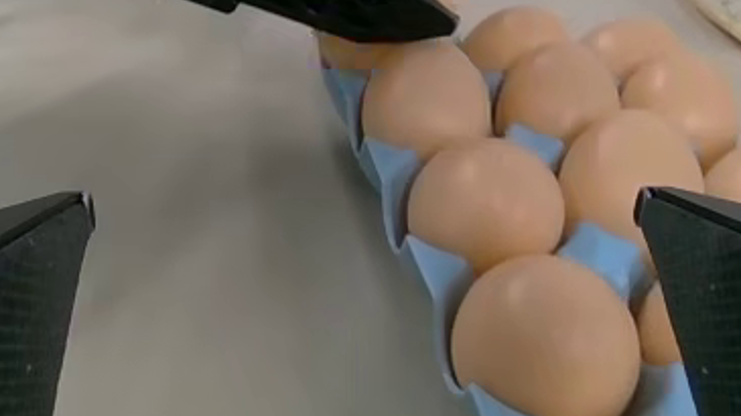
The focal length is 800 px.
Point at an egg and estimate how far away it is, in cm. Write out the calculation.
Position in the image: (545, 337)
Edge pixels: (467, 293), (634, 390)
Size in the image = √((634 − 467)² + (390 − 293)²) = 193 px
Actual size ≈ 4.1 cm
Depth = focal length × actual size / size in the image = 800 × 4.1 / 193 = 17.0 cm
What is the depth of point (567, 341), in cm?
17.0
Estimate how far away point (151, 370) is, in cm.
21.5
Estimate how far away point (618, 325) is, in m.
0.176
